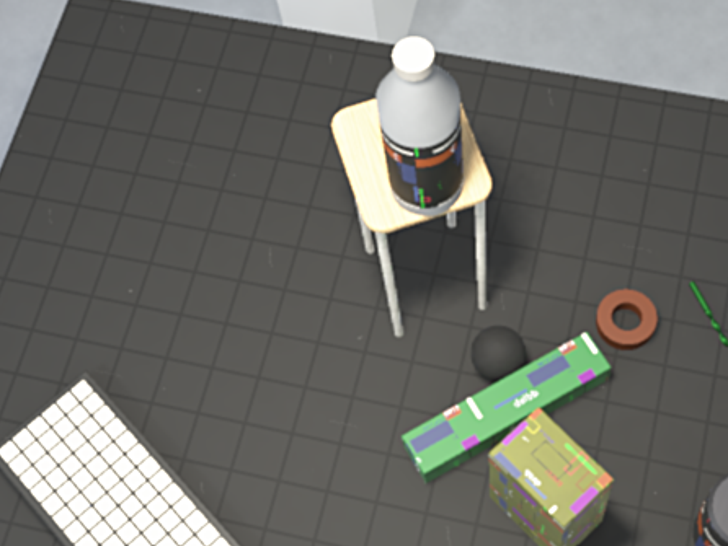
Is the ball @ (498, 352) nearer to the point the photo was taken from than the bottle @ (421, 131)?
No
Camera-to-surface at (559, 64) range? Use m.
It's 2.51 m away.
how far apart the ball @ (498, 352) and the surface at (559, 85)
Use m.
I'd say 0.36 m.
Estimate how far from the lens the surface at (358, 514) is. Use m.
Close to 1.35 m.
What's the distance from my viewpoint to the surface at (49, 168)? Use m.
It's 1.55 m away.
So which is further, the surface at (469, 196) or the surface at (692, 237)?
The more distant is the surface at (692, 237).
